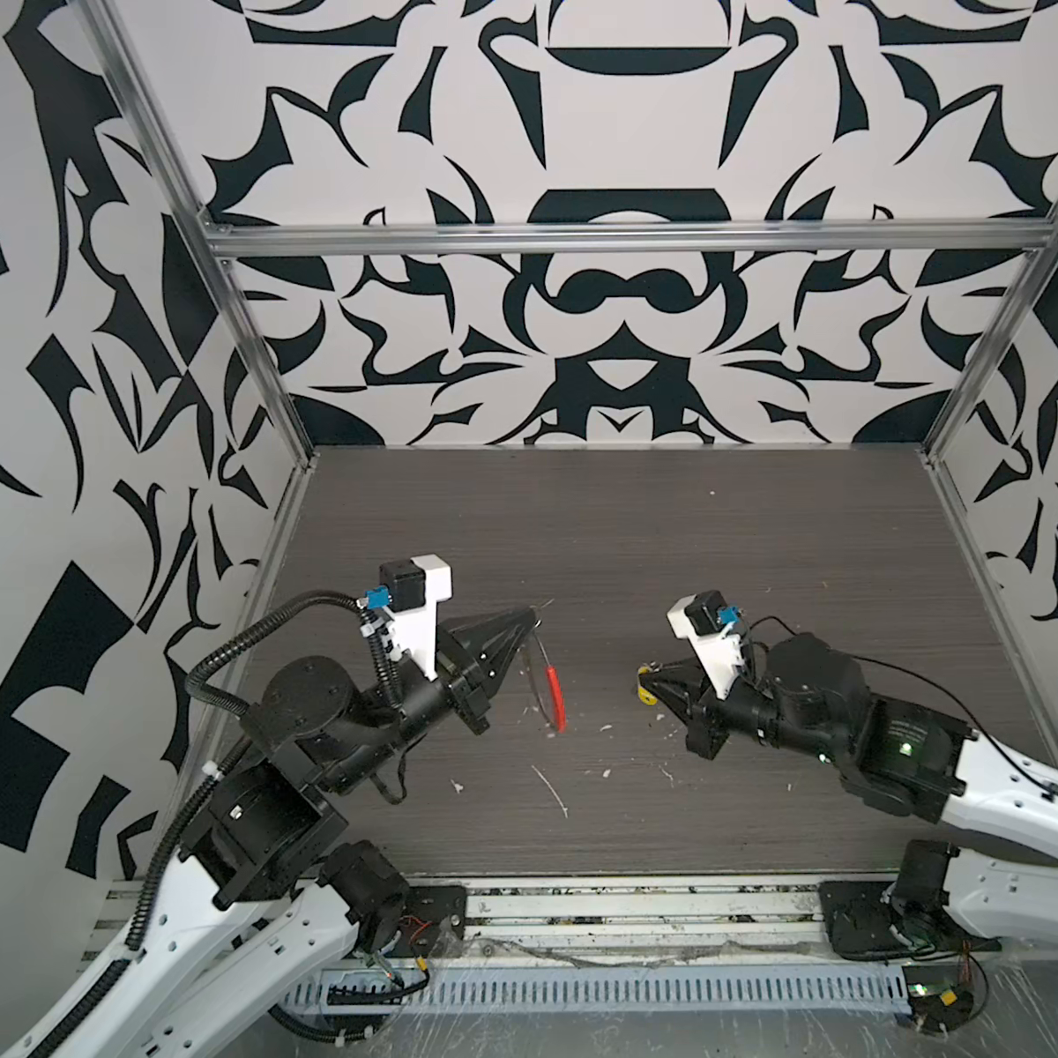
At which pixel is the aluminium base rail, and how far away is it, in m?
(517, 923), 0.763 m
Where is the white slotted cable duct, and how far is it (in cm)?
(849, 987), 71.6 cm
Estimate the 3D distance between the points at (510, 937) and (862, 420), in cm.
100.7
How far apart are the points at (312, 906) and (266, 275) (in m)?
0.86
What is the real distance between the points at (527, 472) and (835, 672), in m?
0.84
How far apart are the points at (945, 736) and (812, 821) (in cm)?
36.8
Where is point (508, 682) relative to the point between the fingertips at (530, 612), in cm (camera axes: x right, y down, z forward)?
-1.7, 5.8, -2.0
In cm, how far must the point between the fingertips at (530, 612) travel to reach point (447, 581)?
10.6
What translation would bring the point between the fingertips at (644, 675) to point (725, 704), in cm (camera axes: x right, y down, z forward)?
6.7, 0.6, -8.6
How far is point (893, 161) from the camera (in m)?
0.89
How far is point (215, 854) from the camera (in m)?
0.46
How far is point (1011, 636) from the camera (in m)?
1.04
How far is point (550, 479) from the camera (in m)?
1.24
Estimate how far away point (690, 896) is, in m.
0.78
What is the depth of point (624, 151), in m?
0.88
